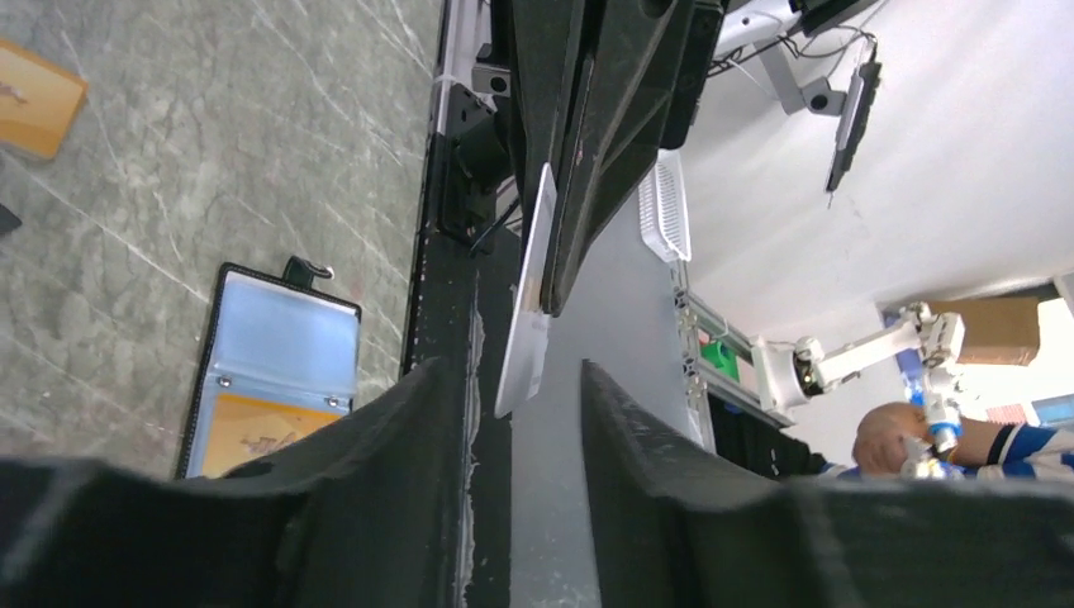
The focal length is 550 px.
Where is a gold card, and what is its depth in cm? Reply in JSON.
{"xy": [255, 427], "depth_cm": 33.0}
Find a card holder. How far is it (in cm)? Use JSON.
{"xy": [277, 373], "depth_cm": 35.3}
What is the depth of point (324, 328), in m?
0.390
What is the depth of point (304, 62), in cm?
46.2
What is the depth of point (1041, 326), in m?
2.003
